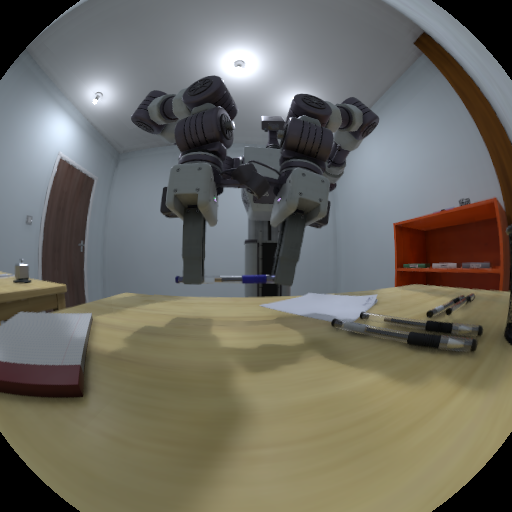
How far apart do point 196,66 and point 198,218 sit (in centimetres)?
206.2

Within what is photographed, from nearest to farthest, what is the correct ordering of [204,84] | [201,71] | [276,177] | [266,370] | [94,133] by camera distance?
[266,370], [204,84], [276,177], [201,71], [94,133]

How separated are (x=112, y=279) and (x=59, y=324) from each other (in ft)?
9.834

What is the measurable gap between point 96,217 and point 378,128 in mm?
3946

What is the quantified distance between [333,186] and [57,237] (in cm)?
269.4

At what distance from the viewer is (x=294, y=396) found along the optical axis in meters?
0.076

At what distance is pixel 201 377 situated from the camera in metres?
0.092

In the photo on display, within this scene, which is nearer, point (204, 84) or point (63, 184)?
point (204, 84)

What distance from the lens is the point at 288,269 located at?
222mm

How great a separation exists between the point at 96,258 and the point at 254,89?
3.094 m

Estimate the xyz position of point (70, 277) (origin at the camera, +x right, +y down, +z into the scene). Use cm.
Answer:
(-234.3, 27.2, 152.0)

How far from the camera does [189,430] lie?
0.049 metres

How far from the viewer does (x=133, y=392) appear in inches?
2.52

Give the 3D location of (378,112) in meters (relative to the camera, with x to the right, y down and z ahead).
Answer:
(1.419, -1.663, 1.377)

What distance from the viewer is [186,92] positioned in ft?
0.677

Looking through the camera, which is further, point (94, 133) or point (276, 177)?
point (94, 133)

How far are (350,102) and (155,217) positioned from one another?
2695 millimetres

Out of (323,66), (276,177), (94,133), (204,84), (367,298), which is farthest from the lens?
(94,133)

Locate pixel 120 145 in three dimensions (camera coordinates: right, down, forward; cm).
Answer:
(-222.3, -181.3, 211.8)

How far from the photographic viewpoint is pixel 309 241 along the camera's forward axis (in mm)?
2649

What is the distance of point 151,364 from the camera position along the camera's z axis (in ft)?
0.317

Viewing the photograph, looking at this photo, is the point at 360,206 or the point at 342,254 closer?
the point at 360,206

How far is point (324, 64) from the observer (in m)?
1.026
